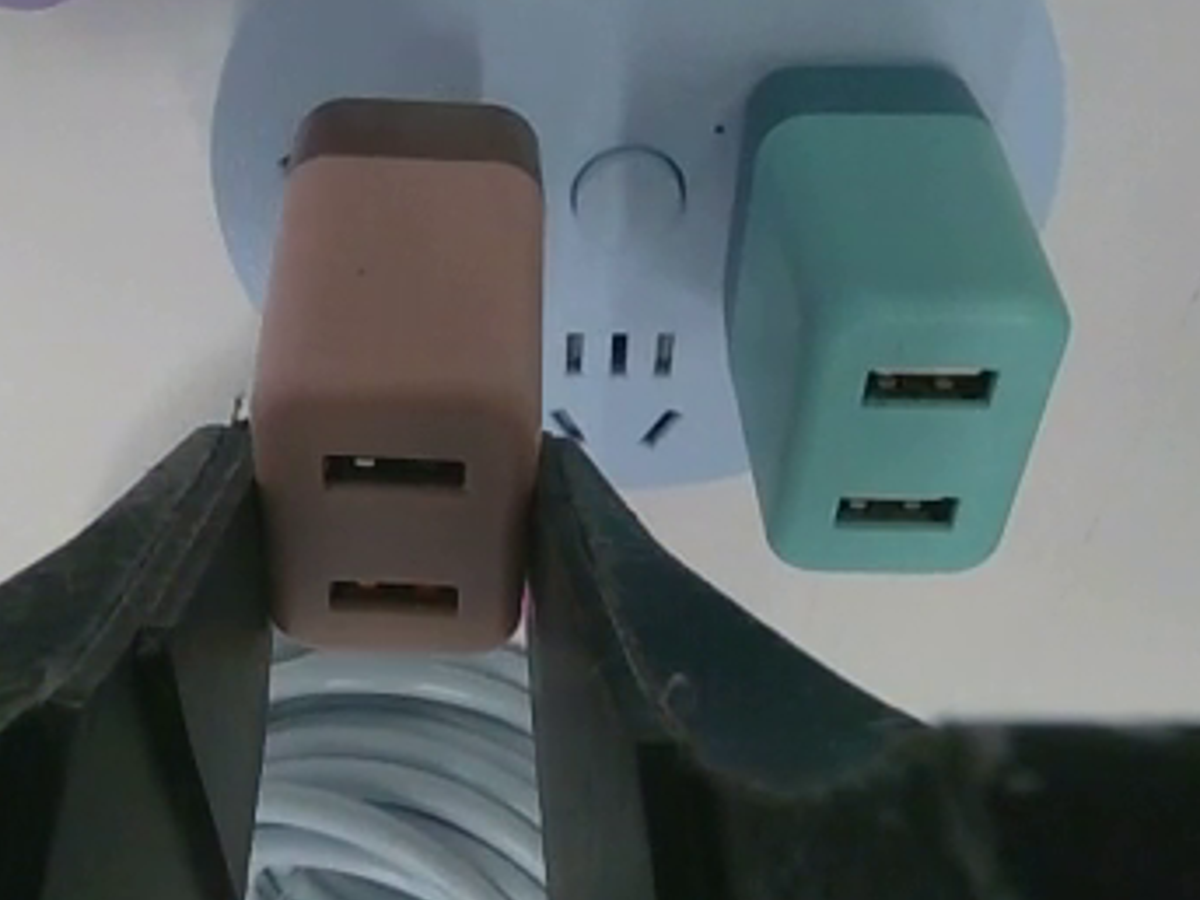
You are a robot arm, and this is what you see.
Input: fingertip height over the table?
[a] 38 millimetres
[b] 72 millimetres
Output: b
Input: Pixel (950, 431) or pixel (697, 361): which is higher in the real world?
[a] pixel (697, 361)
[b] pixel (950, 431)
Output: b
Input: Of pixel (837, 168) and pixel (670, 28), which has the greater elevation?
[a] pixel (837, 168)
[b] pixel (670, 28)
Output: a
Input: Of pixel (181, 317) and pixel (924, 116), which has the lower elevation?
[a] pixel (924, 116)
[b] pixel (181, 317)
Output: b
